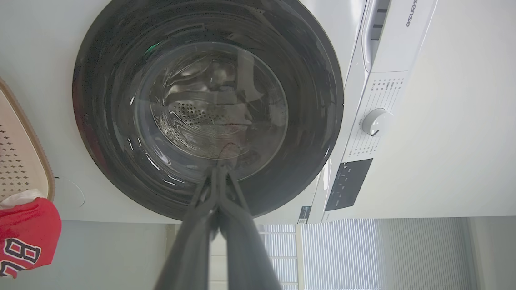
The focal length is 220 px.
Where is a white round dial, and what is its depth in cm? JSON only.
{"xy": [377, 122], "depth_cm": 44.1}
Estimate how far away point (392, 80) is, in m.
0.411
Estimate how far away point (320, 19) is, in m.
0.351
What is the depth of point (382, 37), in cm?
36.4
